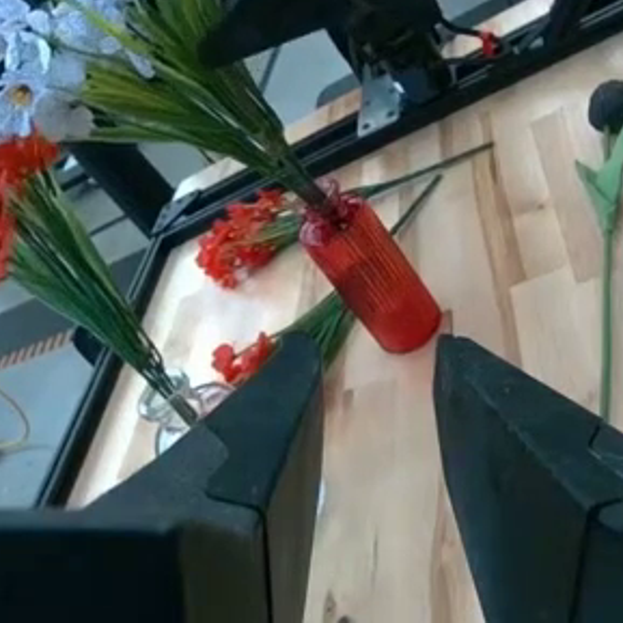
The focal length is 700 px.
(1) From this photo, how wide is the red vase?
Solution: 1.9 in
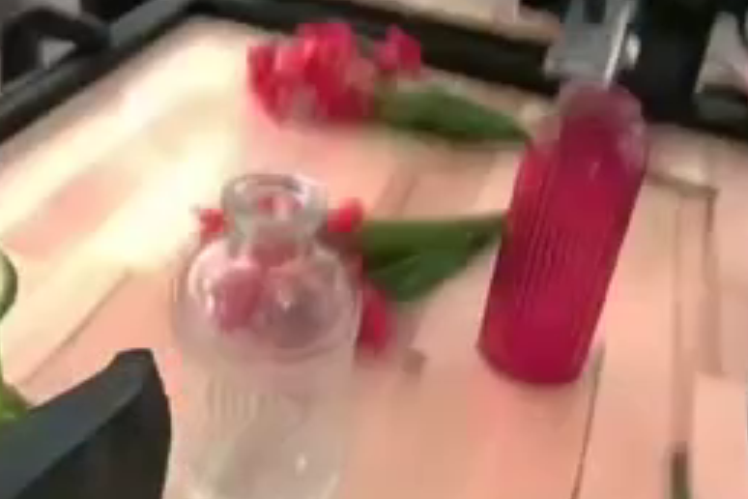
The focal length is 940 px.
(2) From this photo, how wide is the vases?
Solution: 2.1 in
